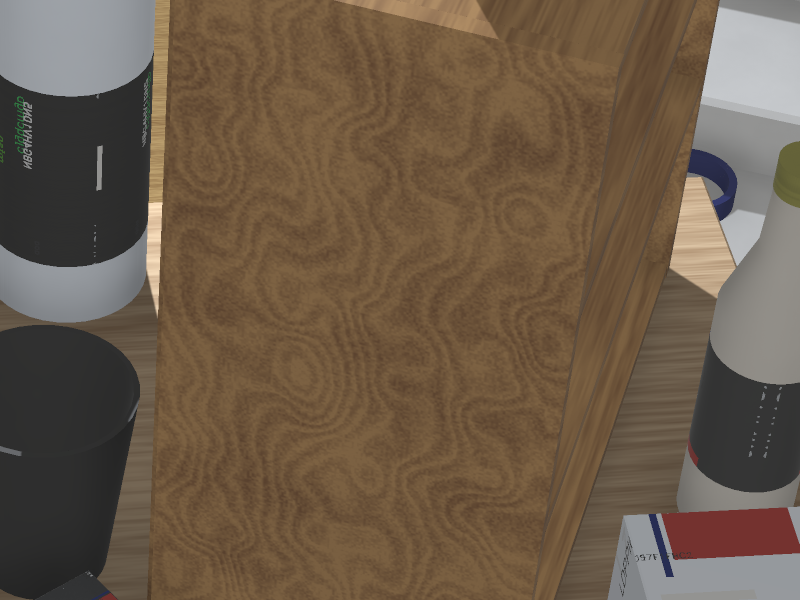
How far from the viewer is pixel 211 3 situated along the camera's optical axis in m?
1.190

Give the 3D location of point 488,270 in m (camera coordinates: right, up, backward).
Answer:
(0.037, 0.012, -1.238)

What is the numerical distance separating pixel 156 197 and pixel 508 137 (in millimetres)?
1719

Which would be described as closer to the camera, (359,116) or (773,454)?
(359,116)

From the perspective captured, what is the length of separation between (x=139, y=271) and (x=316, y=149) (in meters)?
0.423

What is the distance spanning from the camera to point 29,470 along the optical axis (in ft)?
4.554

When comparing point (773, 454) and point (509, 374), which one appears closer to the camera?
point (509, 374)

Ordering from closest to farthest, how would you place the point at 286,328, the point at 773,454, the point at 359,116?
the point at 359,116 < the point at 286,328 < the point at 773,454

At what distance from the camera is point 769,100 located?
8.906 feet

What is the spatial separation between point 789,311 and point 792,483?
0.121m

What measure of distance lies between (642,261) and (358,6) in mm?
540

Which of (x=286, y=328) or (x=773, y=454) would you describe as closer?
(x=286, y=328)

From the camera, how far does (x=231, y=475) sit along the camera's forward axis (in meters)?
1.358

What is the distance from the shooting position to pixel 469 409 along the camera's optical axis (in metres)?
1.291

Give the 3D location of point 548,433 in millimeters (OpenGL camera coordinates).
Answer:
(64, -57, -1287)

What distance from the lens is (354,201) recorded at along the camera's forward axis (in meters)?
1.234

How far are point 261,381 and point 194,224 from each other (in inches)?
3.43

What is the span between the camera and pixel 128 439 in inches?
55.82

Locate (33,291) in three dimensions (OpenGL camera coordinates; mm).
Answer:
(-197, 5, -1605)

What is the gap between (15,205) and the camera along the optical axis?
1571 millimetres

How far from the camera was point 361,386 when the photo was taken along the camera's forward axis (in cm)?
130.0

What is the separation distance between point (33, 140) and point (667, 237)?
14.37 inches

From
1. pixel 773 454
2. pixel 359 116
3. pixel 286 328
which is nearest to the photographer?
pixel 359 116
